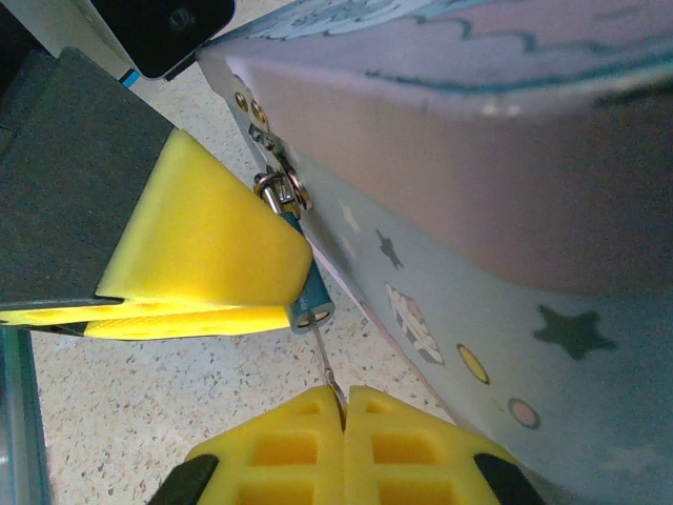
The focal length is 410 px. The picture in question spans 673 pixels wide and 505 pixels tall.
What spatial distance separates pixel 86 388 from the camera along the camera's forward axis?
24.8 centimetres

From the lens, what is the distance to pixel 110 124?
78 millimetres

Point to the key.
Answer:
(327, 366)

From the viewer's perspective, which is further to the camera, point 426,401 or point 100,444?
point 100,444

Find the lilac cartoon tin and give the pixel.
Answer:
[473,210]

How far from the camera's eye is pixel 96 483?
20.5 centimetres

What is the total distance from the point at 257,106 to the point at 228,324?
5.7 centimetres

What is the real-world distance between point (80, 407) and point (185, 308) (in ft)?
0.709

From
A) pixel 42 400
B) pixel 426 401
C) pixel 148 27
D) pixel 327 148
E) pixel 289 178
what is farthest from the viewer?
pixel 42 400

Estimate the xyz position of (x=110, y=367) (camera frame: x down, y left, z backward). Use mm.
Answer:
(67, 137, -247)

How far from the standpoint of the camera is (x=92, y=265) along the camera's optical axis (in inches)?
2.82

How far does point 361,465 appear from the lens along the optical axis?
0.200ft

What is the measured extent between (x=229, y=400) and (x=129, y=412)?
0.069 m

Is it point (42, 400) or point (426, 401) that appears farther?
point (42, 400)

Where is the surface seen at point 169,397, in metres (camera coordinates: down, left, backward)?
(0.072, 0.087, -0.211)

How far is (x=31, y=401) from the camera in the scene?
271mm

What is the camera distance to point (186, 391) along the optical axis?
207 millimetres

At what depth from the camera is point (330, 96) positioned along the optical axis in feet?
0.180

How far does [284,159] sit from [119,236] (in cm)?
4.0

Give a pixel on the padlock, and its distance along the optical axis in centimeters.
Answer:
(309,303), 9.2 centimeters
